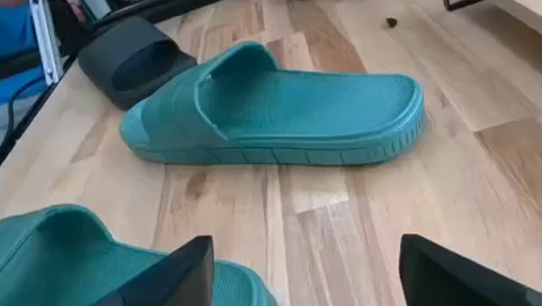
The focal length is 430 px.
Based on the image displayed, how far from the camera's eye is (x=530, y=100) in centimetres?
28.3

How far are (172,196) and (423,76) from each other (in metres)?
0.221

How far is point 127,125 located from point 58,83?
0.332m

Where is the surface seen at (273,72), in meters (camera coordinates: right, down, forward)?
(0.002, -0.069, 0.373)

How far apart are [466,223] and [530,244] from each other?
3.2 cm

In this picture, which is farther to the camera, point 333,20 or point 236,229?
point 333,20

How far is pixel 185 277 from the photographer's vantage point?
0.259ft

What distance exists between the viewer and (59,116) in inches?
20.83

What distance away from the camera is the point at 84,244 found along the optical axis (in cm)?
27.1

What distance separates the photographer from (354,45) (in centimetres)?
42.6

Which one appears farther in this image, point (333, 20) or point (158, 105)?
point (333, 20)

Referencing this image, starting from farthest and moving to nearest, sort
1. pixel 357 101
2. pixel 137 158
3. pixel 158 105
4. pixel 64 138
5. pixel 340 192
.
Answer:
pixel 64 138
pixel 137 158
pixel 158 105
pixel 357 101
pixel 340 192

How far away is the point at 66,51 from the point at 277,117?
21.13 inches

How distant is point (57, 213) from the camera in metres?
0.255

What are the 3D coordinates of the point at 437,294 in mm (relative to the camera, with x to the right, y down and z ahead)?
(34, 29, 84)

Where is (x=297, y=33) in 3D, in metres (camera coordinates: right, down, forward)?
(0.030, -0.135, 0.490)

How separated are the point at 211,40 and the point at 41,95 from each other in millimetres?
266

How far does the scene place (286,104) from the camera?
1.096 ft

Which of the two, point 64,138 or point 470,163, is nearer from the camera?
point 470,163

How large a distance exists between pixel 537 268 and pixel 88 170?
365mm

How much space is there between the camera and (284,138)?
299 mm

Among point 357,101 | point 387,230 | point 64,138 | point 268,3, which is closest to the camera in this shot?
point 387,230

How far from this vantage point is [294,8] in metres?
0.553
